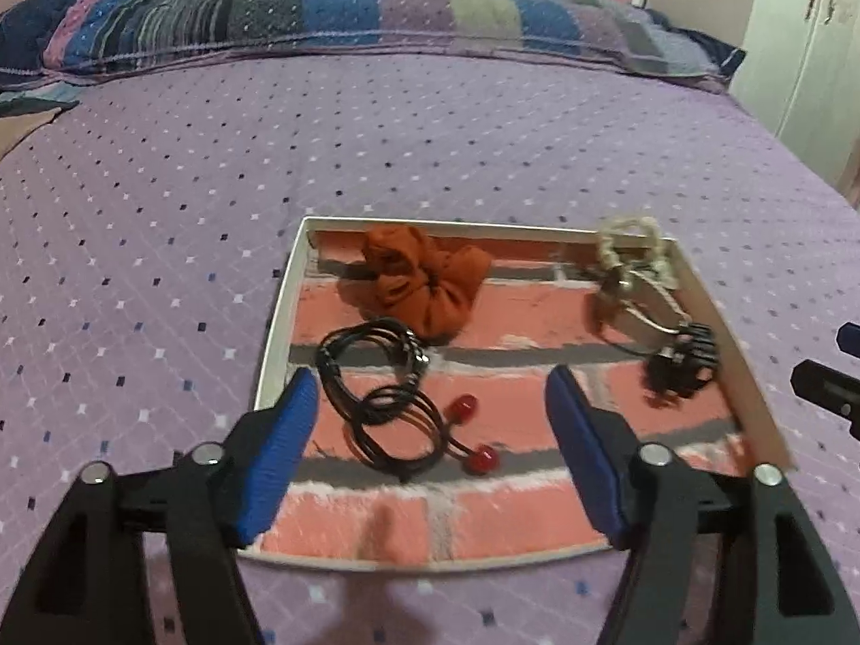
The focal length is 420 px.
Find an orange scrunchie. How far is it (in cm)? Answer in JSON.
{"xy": [419, 280], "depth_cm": 27.6}
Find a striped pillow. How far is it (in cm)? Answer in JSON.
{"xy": [327, 11], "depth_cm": 75.0}
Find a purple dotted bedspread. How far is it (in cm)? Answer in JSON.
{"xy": [122, 256], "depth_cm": 30.3}
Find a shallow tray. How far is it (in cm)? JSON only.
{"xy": [287, 291], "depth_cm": 26.4}
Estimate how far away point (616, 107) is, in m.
0.72
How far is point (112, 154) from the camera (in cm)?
42.6
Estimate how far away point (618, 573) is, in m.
0.16
